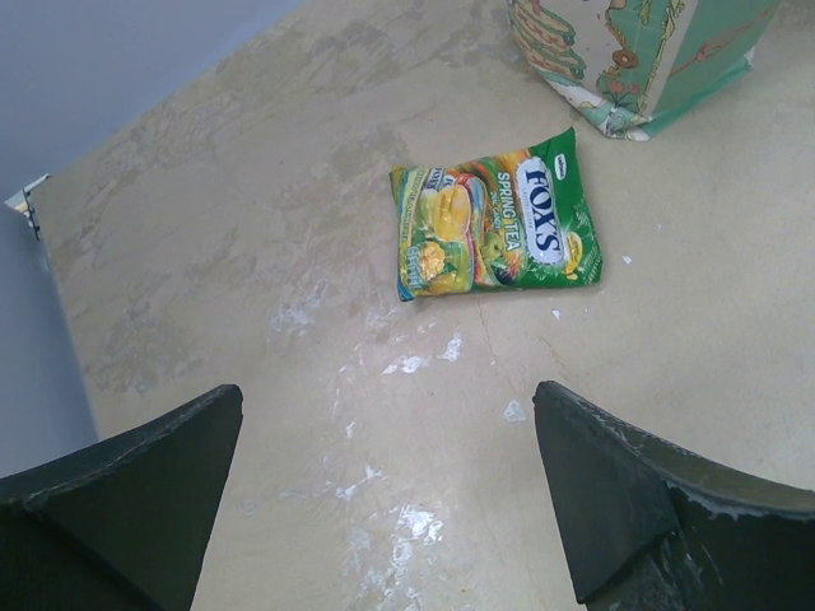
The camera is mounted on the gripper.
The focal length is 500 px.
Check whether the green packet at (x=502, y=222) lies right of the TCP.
yes
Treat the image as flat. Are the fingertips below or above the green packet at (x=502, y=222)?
The fingertips appear below the green packet at (x=502, y=222) in the image.
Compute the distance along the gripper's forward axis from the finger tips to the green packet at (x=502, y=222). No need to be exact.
The along-axis distance from the fingertips to the green packet at (x=502, y=222) works out to 24 centimetres.
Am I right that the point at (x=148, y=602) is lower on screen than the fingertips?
Yes.
